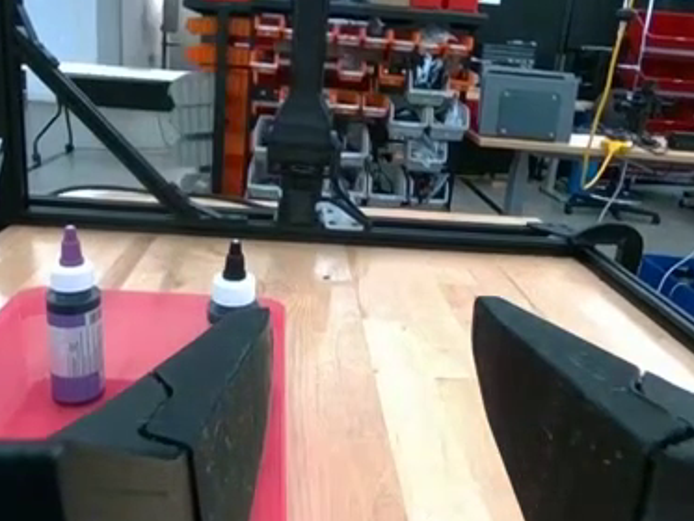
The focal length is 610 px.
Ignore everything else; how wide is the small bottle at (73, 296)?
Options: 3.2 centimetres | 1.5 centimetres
3.2 centimetres

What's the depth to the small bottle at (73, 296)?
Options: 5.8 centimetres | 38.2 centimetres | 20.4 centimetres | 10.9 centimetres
38.2 centimetres

